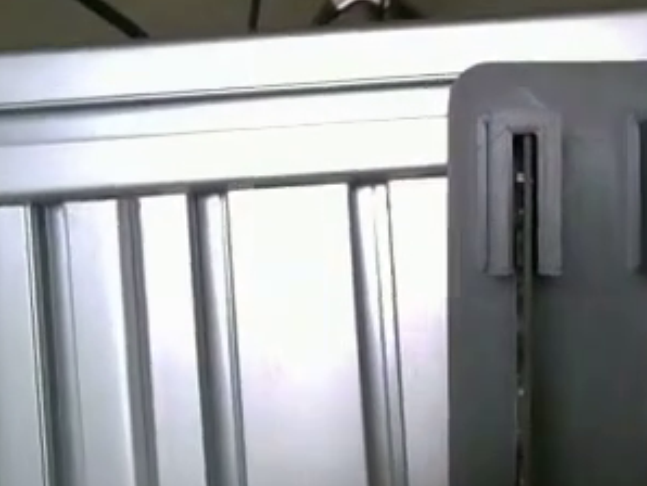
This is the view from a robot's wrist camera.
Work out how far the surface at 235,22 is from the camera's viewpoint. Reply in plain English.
Looks like 1079 mm.
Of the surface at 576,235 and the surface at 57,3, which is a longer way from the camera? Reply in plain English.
The surface at 57,3, it's more distant.
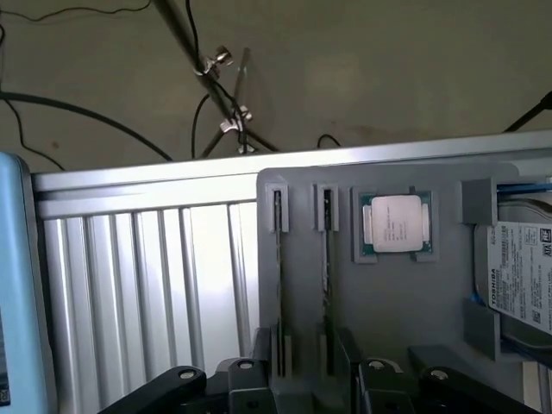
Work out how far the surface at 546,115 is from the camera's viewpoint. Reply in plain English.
Looks like 1084 mm.
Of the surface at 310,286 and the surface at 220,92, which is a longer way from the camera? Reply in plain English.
The surface at 220,92, it's more distant.
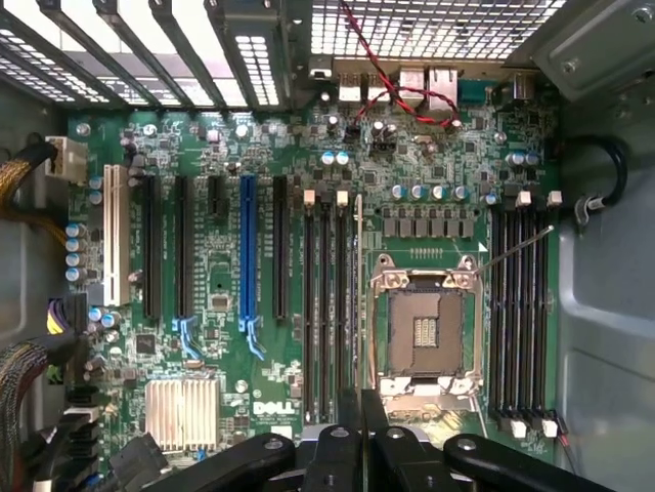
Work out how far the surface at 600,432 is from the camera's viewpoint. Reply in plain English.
Looks like 233 mm.
